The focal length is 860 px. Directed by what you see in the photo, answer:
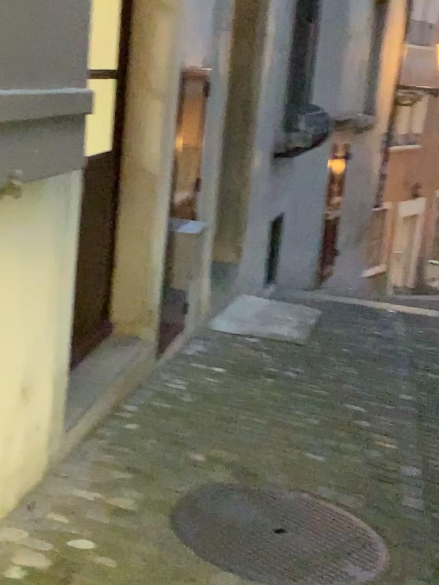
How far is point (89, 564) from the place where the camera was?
245 cm

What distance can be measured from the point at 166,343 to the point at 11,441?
181 cm

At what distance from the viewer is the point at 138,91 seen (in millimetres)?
3970

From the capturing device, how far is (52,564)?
242 centimetres

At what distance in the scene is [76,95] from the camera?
217cm

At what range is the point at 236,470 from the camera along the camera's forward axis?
10.8ft

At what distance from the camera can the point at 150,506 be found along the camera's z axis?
9.50 feet

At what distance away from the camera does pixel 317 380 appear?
464 cm

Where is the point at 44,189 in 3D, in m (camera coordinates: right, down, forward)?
(-0.55, -0.32, 2.66)

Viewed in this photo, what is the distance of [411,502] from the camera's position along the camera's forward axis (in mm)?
3238

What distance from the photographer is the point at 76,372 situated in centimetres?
378

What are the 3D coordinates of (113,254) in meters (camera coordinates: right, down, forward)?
(-0.51, -0.19, 4.15)

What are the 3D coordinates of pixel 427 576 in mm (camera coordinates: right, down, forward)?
(637, 869, 2703)
